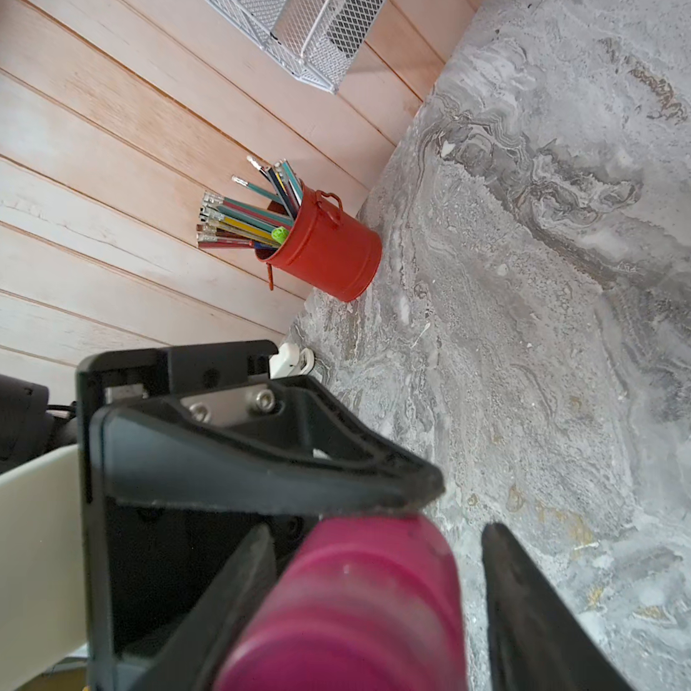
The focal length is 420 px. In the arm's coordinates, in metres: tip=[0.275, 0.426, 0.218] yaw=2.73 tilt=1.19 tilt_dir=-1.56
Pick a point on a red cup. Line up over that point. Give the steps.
Red cup: pixel (329, 252)
Spot straight below the gripper: (385, 549)
Gap right in the picture ≈ -0.225 m
Gap up in the picture ≈ 0.284 m
Picture right, in the arm's axes = (cos(yaw), sin(yaw)) = (cos(2.73), sin(2.73)) = (-0.916, 0.400)
Picture up, in the arm's axes = (-sin(yaw), cos(yaw)) = (-0.400, -0.916)
Move = gap right × picture right + gap up × picture up = -0.225 × (-0.916, 0.400) + 0.284 × (-0.400, -0.916) = (0.093, -0.350) m
New position = tip + move = (0.275, 0.426) + (0.093, -0.350) = (0.368, 0.076) m
Distance to move = √(0.093² + (-0.350)²) = 0.362 m
Lined up before the move (within 0.02 m)? 0.362 ≥ 0.02, so no
